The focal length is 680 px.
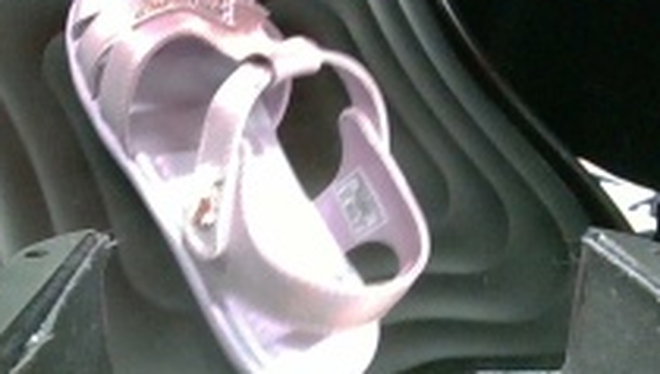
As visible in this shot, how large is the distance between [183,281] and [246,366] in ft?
0.116

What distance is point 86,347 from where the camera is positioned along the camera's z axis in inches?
3.33

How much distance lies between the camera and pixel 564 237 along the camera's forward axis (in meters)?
0.298

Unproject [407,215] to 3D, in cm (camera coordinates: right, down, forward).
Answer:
(2.3, 0.9, 21.0)

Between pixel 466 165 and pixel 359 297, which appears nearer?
pixel 359 297

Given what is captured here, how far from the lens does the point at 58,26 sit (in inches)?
10.27

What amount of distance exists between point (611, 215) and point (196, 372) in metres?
0.197

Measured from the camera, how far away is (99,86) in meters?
0.228

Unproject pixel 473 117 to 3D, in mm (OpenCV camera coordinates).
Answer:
(65, -31, 324)

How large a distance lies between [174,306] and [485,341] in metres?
0.114

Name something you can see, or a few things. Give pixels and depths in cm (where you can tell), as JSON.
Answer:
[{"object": "sandal", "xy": [253, 174]}, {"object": "shelf", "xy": [485, 215], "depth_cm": 29.4}]

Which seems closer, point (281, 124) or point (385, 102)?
point (281, 124)

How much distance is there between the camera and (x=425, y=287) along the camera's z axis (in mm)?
261

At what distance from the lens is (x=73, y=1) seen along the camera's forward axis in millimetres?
269

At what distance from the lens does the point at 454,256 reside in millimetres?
276

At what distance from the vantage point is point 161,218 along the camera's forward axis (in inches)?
8.55

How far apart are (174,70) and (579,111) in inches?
47.10

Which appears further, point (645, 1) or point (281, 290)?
point (645, 1)
